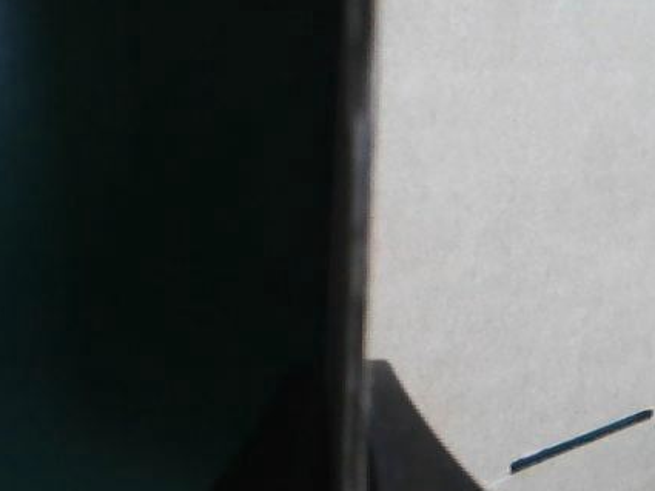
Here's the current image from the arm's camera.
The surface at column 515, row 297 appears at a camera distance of 8 inches.
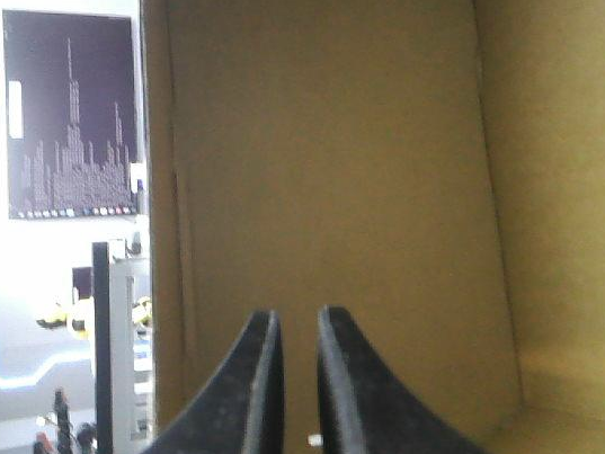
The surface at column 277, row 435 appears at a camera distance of 4 inches.
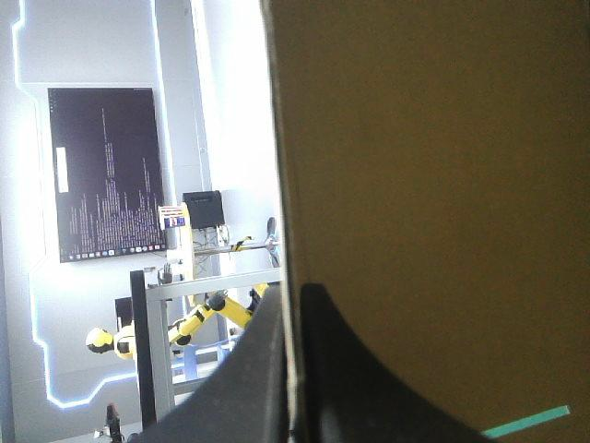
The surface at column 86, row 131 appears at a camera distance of 162 inches.
